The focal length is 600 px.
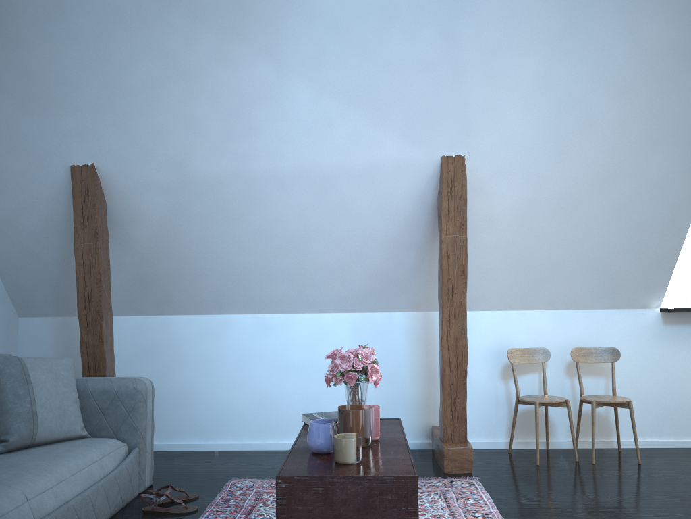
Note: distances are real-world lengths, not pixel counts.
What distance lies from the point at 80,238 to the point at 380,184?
6.08 feet

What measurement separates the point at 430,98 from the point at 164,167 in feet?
5.32

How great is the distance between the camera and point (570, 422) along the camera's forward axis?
3.80 metres

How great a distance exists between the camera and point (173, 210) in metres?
3.78

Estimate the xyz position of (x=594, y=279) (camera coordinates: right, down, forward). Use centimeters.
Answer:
(168, 13, 404)

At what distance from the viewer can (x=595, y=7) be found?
3.02 metres

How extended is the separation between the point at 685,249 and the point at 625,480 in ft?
57.8

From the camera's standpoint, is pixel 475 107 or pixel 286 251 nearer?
pixel 475 107

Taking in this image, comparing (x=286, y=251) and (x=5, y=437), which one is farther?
(x=286, y=251)

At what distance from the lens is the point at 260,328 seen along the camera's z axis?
427 cm

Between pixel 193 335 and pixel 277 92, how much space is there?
189cm

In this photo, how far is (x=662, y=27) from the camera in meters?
3.08

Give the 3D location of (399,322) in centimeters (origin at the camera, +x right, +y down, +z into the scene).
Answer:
(38, 45, 424)

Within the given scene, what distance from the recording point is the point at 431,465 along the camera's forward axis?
372cm

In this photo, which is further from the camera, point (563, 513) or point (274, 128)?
point (274, 128)

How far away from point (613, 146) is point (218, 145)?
2.30 m

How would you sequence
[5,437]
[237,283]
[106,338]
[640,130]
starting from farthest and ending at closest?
[237,283] → [106,338] → [640,130] → [5,437]

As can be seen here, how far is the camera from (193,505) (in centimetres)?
300

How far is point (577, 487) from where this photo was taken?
3.24 meters

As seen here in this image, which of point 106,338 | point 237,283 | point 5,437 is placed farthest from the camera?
point 237,283

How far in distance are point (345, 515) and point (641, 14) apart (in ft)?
9.20

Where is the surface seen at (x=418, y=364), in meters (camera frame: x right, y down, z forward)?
(0.51, 0.74, 4.21)

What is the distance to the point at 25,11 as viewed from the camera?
3083mm
